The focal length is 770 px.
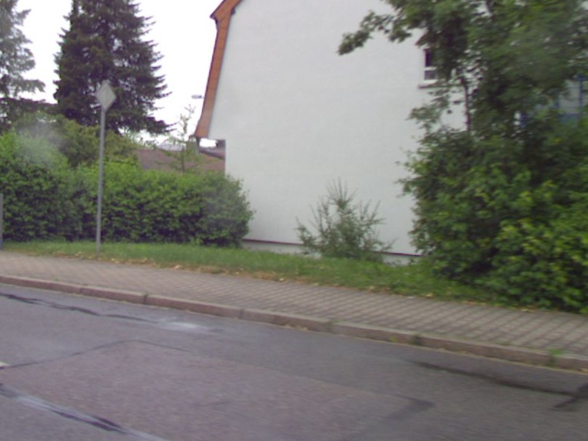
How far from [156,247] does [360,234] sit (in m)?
4.32

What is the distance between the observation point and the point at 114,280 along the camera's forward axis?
1056 centimetres

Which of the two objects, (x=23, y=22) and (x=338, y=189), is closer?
(x=338, y=189)

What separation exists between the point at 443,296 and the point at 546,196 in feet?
5.19

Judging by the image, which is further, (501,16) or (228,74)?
(228,74)

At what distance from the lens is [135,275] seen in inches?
435

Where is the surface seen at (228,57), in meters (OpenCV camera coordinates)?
(-1.72, -4.21, 20.31)

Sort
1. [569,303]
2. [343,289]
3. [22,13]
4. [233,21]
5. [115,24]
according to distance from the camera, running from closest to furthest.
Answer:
1. [569,303]
2. [343,289]
3. [233,21]
4. [115,24]
5. [22,13]

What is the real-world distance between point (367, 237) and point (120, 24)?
30947mm

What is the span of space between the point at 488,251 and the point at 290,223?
32.6 ft

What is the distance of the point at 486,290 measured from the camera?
9.84 meters

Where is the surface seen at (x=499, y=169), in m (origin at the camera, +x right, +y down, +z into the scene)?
(2.36, -0.62, 10.00)

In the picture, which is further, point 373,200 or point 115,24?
point 115,24

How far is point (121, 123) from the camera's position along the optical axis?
41884 mm

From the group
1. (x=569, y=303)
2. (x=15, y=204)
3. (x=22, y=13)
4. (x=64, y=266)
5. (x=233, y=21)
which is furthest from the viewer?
(x=22, y=13)

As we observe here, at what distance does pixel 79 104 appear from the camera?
136 ft

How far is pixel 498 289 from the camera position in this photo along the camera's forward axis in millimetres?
9856

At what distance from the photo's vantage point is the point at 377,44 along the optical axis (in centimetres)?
1847

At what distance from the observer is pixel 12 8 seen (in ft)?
166

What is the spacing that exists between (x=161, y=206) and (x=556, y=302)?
401 inches

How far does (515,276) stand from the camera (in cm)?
973

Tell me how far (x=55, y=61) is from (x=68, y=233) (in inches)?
1085

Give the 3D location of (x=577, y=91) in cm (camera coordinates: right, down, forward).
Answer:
(316, -149, 983)
